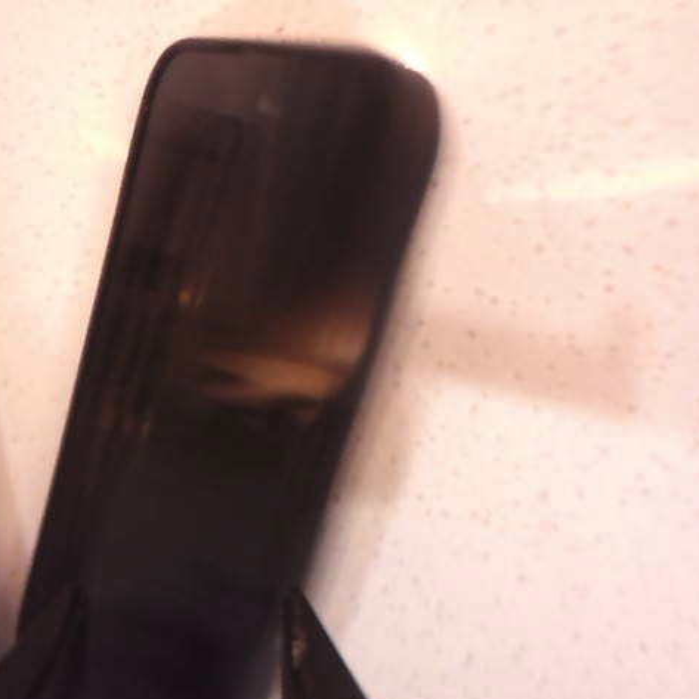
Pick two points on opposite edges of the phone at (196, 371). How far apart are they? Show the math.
Physical size ≈ 6.2 cm
Opposite edges: (87, 344), (354, 410)
Size in pixels = √((354 − 87)² + (410 − 344)²) = 275 px
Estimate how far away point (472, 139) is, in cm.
12.8
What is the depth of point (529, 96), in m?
0.123
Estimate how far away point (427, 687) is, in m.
0.152
